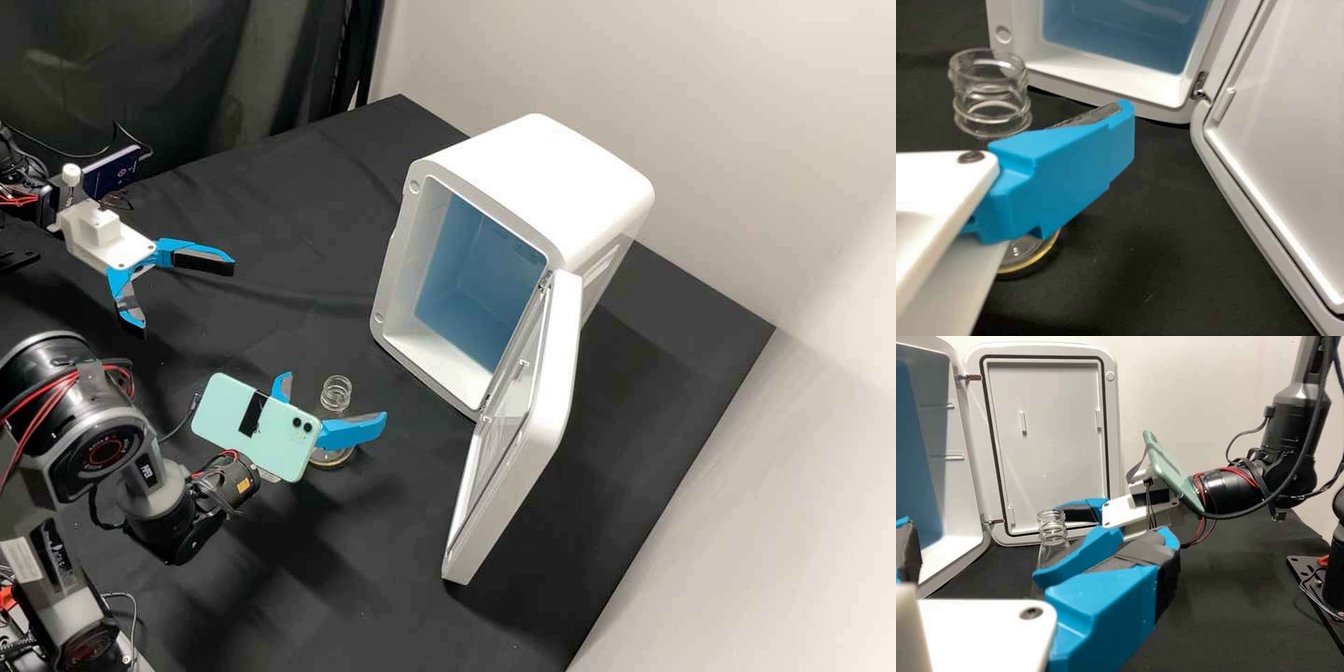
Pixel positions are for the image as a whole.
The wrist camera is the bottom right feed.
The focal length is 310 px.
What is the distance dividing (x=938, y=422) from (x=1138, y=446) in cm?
43.0

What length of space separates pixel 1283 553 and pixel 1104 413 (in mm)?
408

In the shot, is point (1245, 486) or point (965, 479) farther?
point (965, 479)

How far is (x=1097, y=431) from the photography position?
60.1 cm

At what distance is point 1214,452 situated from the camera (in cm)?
76.7

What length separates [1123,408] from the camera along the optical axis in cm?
75.3

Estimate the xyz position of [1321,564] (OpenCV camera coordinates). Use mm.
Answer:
(308, 90, 481)

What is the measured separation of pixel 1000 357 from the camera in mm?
522

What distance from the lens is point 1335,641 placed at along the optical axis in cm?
34.9

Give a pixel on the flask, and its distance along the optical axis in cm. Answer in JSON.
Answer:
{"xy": [1051, 534], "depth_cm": 39.7}

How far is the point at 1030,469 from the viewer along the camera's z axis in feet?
1.933

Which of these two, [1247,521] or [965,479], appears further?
[1247,521]

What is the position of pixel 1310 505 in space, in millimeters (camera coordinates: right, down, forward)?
(475, -1, 787)

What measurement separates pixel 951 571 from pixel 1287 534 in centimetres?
61.4

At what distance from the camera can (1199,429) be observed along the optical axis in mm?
752

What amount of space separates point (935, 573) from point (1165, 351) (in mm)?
631

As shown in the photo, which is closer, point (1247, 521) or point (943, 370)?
point (943, 370)

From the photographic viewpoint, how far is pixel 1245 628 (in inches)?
14.83
